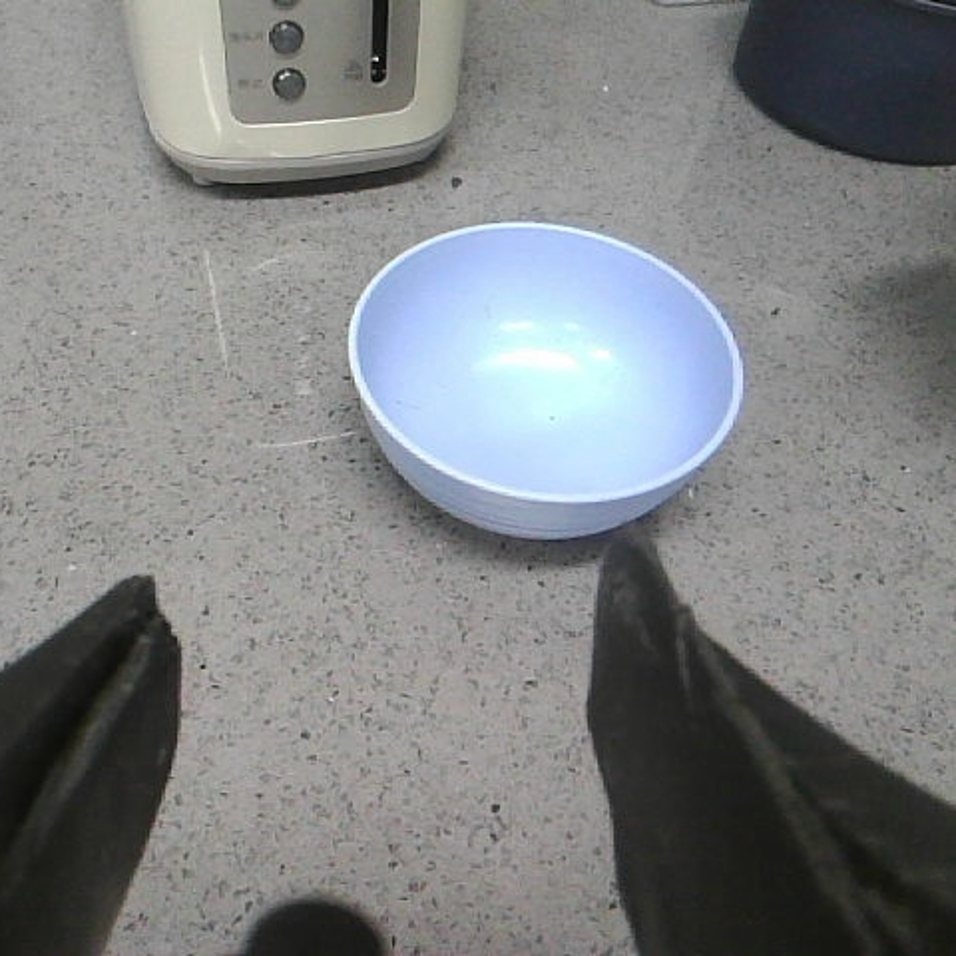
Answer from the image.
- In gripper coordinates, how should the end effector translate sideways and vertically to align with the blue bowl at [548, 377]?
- Right: 61 millimeters, down: 42 millimeters.
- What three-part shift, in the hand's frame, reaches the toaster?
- Left: 57 millimeters, up: 63 millimeters, forward: 350 millimeters.
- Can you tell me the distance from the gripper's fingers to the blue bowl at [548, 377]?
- ~283 millimeters.
